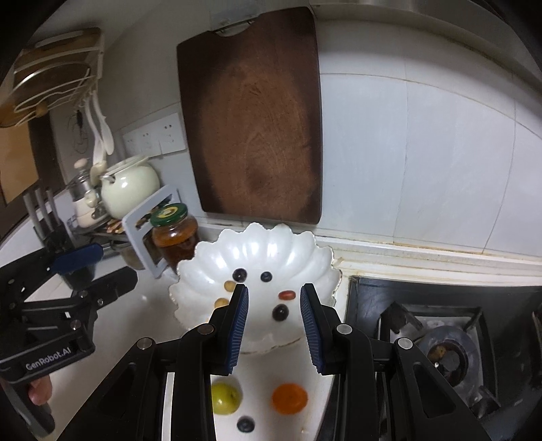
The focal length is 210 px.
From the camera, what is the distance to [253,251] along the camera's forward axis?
437 mm

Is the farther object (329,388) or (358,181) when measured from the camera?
(358,181)

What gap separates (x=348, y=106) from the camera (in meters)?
0.272

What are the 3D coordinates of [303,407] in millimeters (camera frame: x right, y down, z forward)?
(35, 208, 184)

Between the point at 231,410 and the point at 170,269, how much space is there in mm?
353

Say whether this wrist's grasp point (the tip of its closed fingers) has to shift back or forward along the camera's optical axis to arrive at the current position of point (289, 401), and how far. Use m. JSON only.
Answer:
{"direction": "forward", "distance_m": 0.057}

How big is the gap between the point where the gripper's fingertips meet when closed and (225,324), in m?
0.052

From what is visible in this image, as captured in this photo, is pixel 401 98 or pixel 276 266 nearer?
pixel 401 98

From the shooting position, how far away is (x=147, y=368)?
2.02 inches

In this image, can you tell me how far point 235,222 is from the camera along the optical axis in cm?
49.4

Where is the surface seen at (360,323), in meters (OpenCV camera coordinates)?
(0.139, 0.145, 0.294)

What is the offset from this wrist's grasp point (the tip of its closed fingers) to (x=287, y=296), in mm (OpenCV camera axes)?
(22, 71, 211)

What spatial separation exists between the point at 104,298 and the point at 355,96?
15.04 inches

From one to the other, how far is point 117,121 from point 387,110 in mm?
686

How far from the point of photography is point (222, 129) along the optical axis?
0.337m

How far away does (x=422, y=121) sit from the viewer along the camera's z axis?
23.6cm

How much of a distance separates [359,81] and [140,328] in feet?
1.899

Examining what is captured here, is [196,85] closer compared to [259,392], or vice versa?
[259,392]

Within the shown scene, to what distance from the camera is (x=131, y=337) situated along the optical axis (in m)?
0.296

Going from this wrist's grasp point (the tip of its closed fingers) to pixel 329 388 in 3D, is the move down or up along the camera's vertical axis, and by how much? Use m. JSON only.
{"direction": "down", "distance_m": 0.173}

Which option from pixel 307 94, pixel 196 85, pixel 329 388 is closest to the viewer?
pixel 329 388

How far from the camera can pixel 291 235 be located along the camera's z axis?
42.4 centimetres

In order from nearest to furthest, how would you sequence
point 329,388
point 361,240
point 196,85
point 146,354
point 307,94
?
1. point 146,354
2. point 329,388
3. point 307,94
4. point 196,85
5. point 361,240

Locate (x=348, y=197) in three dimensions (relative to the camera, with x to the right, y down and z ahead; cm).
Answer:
(13.7, -6.5, 36.4)

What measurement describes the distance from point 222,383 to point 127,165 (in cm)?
44.4

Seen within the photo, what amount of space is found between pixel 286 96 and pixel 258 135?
8.3 centimetres

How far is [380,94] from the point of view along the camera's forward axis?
9.47 inches
